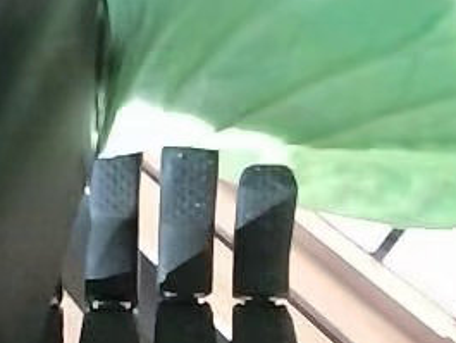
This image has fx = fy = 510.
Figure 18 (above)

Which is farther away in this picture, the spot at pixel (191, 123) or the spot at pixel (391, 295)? the spot at pixel (391, 295)
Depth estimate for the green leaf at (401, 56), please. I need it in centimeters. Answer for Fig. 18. around 14.5cm
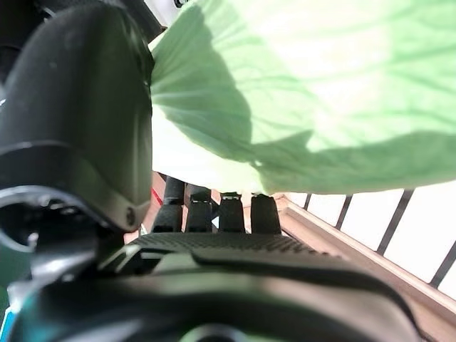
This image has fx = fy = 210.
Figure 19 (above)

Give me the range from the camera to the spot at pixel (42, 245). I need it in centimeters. around 5.3cm
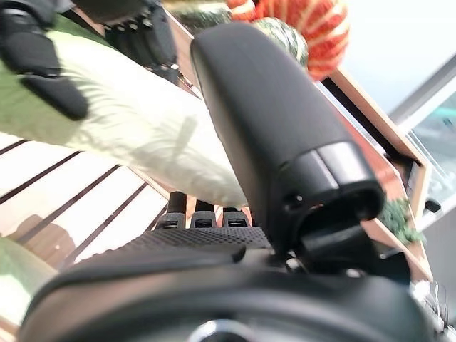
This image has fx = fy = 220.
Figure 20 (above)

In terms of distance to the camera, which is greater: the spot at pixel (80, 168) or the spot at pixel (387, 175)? the spot at pixel (387, 175)
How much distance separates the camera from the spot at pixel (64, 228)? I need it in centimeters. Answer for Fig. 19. around 5.3cm
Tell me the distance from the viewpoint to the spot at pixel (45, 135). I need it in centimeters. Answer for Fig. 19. around 4.8cm
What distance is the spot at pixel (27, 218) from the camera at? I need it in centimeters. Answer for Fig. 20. around 36.1cm
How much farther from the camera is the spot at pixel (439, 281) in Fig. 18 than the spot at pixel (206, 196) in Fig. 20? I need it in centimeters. 24.3cm
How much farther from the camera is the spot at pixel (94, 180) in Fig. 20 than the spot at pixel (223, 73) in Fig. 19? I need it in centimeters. 36.8cm
